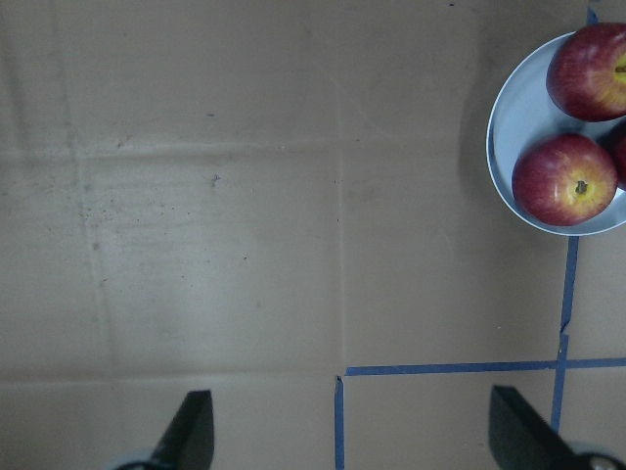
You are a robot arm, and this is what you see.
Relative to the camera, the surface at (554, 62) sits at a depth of 14.9 in.
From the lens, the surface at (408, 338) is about 18.6 in away.
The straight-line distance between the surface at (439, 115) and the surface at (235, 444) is 15.9 in.
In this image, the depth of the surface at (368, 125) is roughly 16.8 in.
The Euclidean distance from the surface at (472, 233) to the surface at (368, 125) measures 5.8 in.
